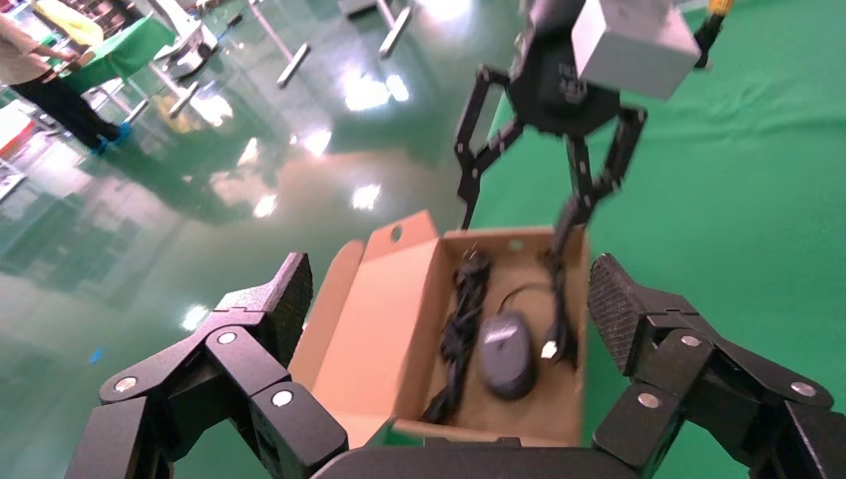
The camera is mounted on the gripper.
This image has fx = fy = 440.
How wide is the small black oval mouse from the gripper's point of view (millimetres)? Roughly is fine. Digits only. 55
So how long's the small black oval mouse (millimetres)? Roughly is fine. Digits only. 93
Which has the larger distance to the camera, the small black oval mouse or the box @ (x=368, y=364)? box
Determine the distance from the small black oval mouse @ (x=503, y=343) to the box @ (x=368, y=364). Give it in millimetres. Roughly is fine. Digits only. 193
